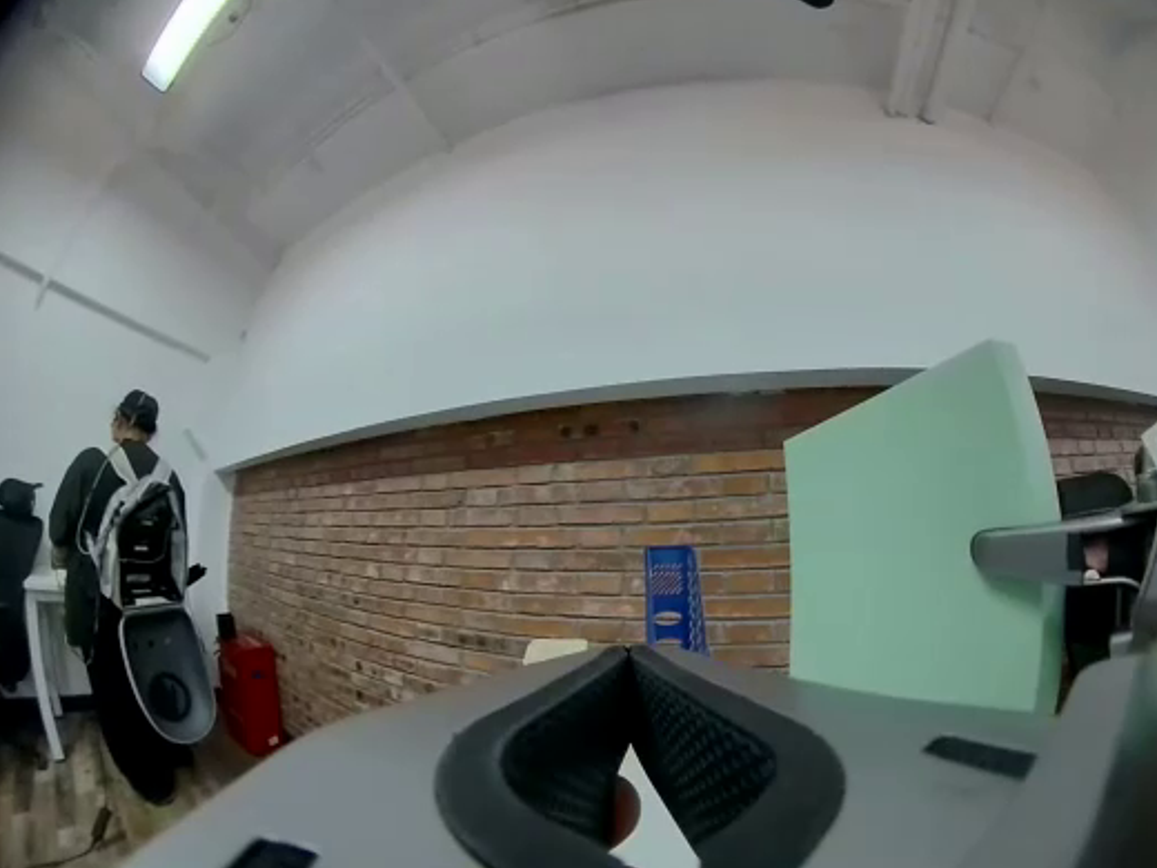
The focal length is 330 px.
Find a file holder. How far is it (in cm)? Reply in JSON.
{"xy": [675, 595], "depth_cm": 59.6}
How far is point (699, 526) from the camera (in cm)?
78.1
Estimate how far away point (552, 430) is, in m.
0.898
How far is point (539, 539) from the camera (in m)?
0.850
